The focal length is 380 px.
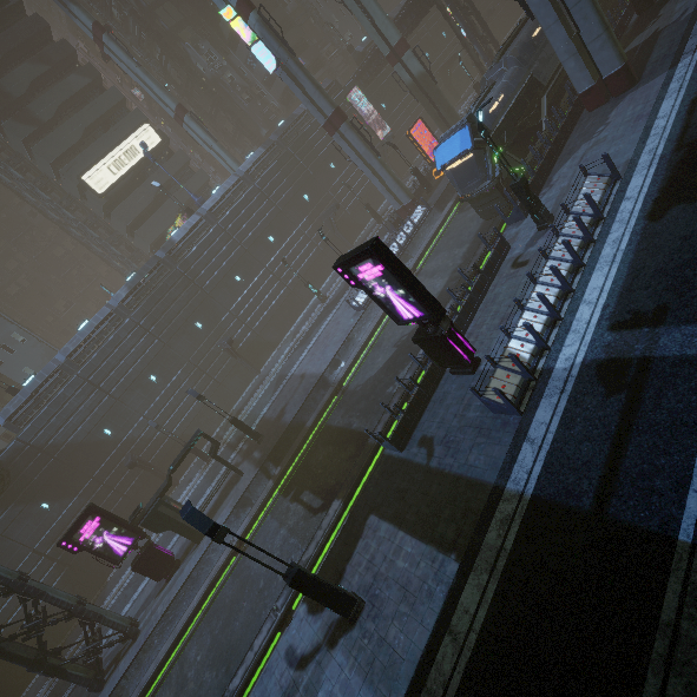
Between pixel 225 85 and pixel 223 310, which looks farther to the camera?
pixel 225 85

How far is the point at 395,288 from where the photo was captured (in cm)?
1216

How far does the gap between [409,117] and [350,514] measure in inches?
2032

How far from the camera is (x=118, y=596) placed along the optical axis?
25.2 meters

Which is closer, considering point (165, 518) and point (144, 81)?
point (165, 518)

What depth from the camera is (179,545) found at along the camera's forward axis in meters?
23.1

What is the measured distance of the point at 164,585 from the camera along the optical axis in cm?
2096

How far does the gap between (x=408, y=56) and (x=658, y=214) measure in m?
30.1

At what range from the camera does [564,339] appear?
38.4ft

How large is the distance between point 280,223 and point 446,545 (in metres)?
36.2

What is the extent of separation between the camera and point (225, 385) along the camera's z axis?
35.6 m

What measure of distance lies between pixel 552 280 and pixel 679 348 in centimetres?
475

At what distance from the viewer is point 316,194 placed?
42123 mm

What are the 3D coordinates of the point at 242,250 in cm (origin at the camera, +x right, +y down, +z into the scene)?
(-1057, -968, 3717)

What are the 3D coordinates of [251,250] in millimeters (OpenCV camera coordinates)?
(-9815, -9861, 37884)

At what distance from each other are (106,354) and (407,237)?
2622 centimetres

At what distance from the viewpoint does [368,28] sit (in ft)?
109

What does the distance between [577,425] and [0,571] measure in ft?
82.3

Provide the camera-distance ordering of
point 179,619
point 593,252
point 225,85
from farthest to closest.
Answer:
point 225,85, point 179,619, point 593,252

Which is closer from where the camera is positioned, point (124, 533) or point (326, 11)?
point (124, 533)

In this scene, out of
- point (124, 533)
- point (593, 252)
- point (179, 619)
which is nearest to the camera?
point (593, 252)

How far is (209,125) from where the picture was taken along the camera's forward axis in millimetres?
56376

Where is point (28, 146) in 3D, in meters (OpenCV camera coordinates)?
(-34.36, -21.64, 39.75)
